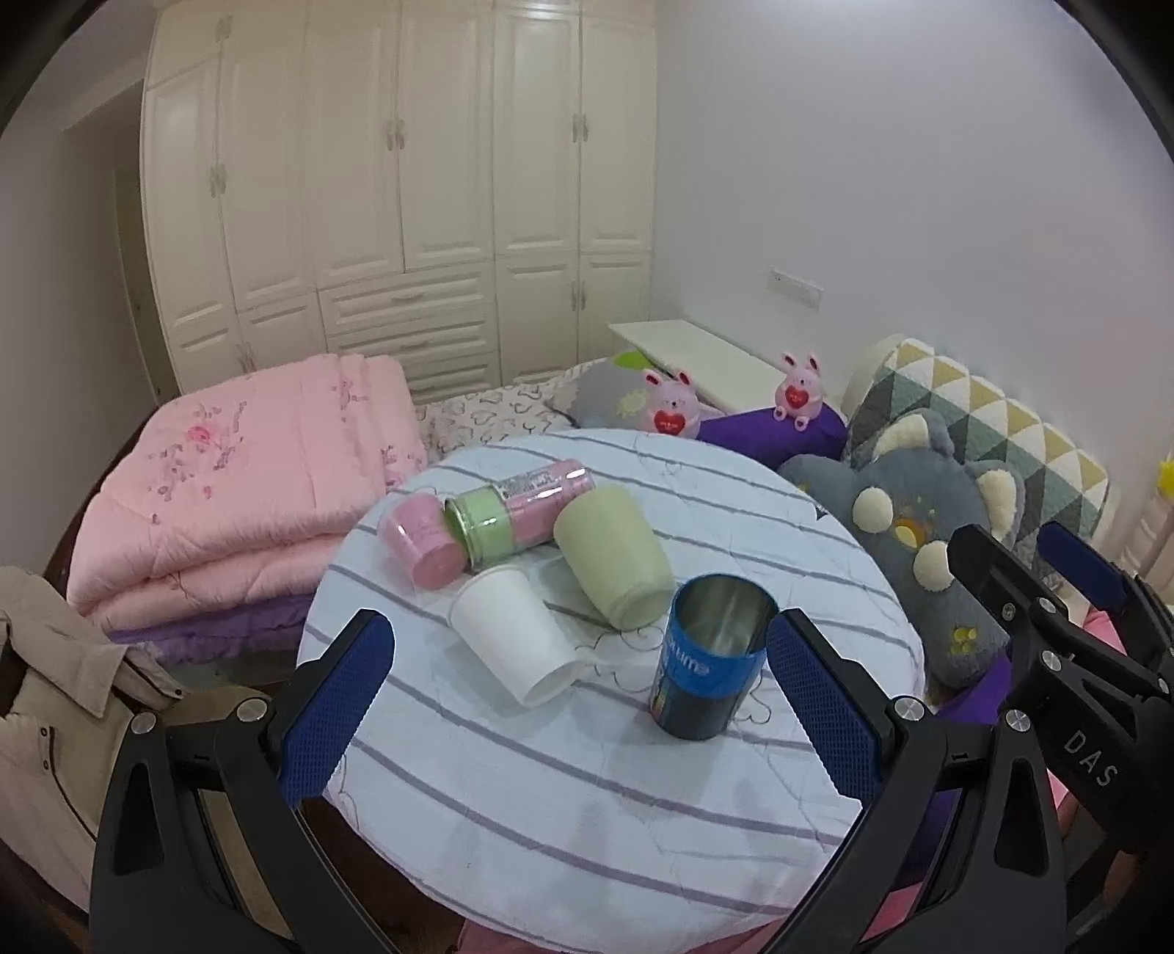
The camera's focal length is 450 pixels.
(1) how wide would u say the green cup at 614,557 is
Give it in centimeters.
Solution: It's about 7.3 centimeters across.
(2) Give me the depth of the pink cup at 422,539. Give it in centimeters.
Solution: Looks like 36.3 centimeters.
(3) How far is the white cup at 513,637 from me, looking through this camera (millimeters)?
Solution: I'd estimate 287 millimeters.
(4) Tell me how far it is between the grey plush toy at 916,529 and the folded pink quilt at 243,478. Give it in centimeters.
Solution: 135.8 centimeters
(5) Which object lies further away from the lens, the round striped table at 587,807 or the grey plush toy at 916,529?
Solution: Probably the grey plush toy.
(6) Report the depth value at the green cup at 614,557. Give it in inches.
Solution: Depth: 13.5 inches.
